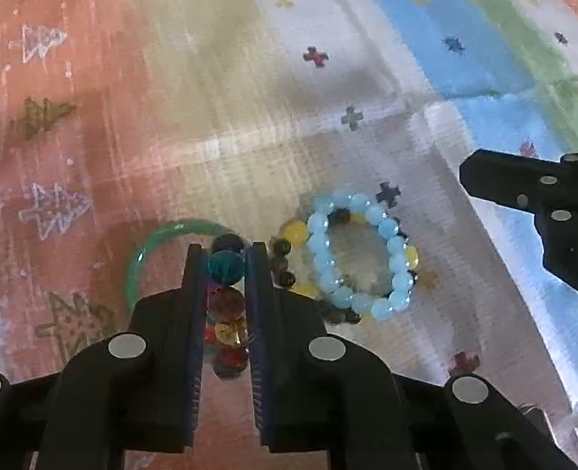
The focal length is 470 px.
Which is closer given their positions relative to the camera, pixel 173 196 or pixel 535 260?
pixel 173 196

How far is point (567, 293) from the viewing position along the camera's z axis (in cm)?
28.6

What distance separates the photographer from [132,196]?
24.7 centimetres

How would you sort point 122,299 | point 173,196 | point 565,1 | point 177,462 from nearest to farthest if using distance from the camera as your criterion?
1. point 177,462
2. point 122,299
3. point 173,196
4. point 565,1

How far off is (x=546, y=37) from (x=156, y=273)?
45.3 centimetres

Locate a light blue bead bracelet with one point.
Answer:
[357, 253]

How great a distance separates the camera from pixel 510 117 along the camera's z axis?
1.106 feet

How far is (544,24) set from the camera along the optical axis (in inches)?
16.76

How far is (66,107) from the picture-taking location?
10.06 inches

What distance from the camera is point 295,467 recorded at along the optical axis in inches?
8.38

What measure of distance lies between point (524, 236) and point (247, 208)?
0.19 m

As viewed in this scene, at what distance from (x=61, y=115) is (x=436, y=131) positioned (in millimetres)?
249

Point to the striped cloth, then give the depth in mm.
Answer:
[66,11], 284 mm

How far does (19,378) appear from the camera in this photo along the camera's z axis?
0.19m

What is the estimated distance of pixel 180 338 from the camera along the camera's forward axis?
0.08m

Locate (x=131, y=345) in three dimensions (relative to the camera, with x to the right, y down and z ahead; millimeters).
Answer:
(-27, 20, 77)

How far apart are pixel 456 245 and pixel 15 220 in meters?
0.26

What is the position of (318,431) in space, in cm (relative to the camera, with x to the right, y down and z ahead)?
(0.5, 3.1, 6.9)

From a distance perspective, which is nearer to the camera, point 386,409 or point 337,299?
point 386,409
